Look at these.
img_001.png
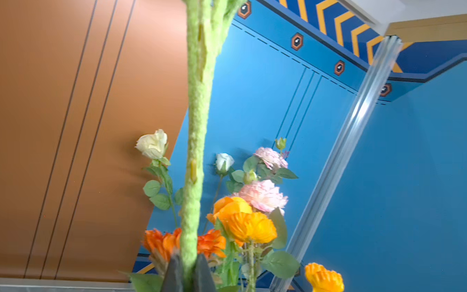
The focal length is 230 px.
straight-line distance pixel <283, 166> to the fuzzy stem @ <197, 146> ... 60.3 cm
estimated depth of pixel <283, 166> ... 66.4 cm
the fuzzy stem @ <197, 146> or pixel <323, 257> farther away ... pixel <323, 257>
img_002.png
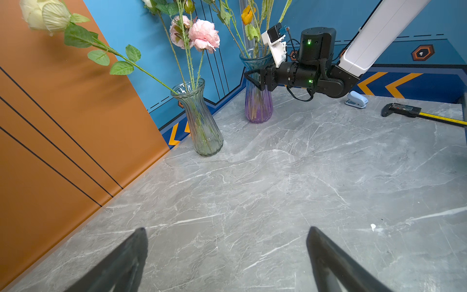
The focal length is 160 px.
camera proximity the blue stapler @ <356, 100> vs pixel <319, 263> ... pixel <319, 263>
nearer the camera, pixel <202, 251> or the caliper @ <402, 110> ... pixel <202, 251>
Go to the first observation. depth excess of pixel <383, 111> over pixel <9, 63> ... 47.4 cm
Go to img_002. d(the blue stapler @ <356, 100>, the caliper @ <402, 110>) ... 11.4 cm
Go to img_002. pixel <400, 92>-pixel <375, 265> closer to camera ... pixel <375, 265>
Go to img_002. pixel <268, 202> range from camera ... 38.8 cm
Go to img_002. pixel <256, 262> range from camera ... 30.9 cm
